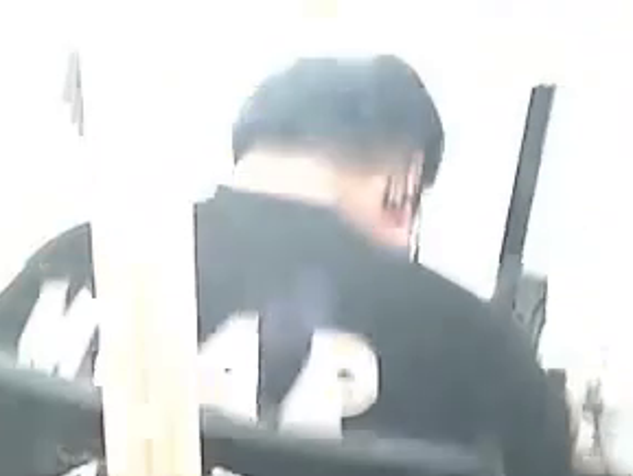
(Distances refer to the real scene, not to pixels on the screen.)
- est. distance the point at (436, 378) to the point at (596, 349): 124.2 centimetres
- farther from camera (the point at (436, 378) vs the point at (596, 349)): the point at (596, 349)
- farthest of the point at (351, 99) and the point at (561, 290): the point at (561, 290)
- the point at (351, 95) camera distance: 80.8 centimetres
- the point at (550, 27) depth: 186.0 centimetres
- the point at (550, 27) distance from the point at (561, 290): 47.4 centimetres
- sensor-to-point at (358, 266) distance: 71.1 centimetres
